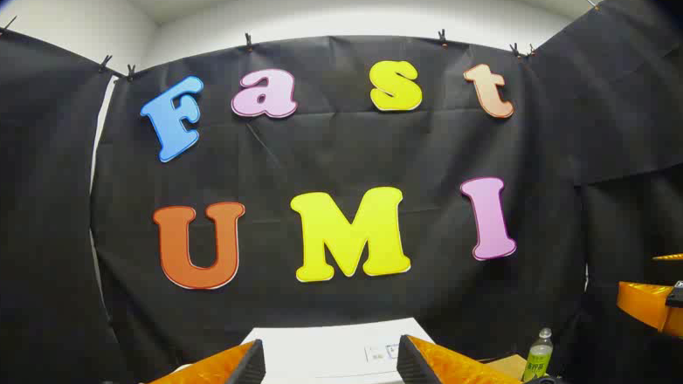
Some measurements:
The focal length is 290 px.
How far into the scene is pixel 354,43, counting from the camera? approximately 36.7 inches
Q: distance between pixel 265,345 and pixel 326,154? approximately 24.4 inches
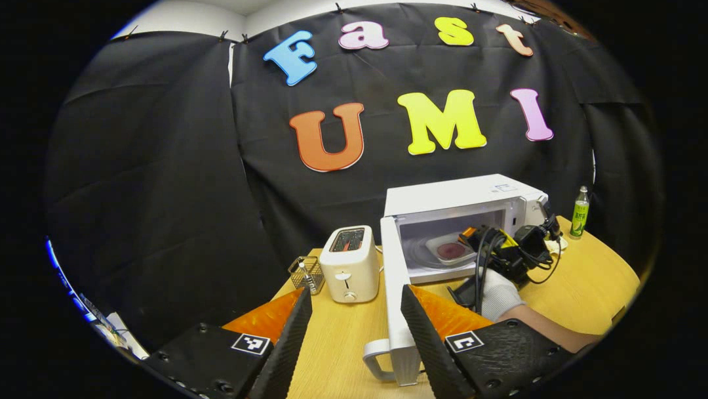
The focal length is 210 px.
How far into the scene is the white toaster at 351,264, counting from the camera? approximately 17.1 inches
Q: distance between pixel 307,116 and the white microwave oven at 461,214? approximately 27.4 inches
